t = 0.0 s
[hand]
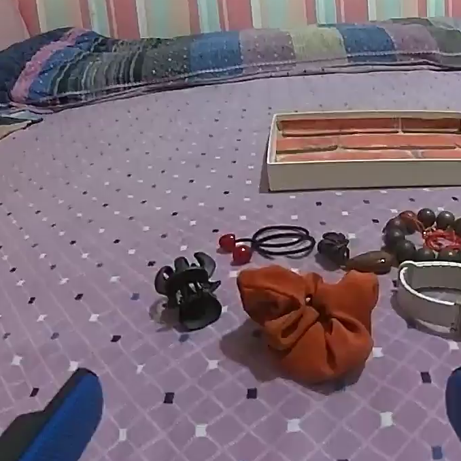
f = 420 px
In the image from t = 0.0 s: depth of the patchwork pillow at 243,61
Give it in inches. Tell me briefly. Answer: 48.1 inches or so.
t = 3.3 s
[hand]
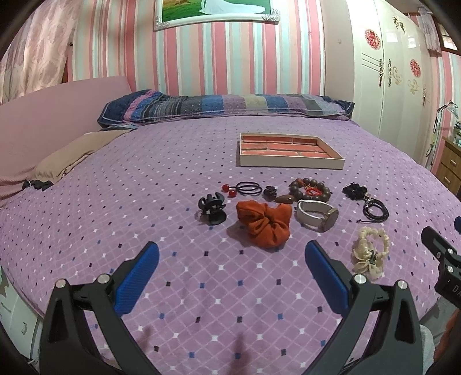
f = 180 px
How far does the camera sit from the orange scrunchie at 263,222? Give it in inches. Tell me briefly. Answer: Estimated at 10.1 inches.
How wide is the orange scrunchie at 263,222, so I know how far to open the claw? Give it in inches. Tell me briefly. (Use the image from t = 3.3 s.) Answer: 3.1 inches, roughly.
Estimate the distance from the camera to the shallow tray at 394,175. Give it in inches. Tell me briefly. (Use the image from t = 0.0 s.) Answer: The shallow tray at 394,175 sits about 18.8 inches away.
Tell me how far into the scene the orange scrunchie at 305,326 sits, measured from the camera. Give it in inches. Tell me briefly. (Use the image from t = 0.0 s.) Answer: About 9.7 inches from the camera.
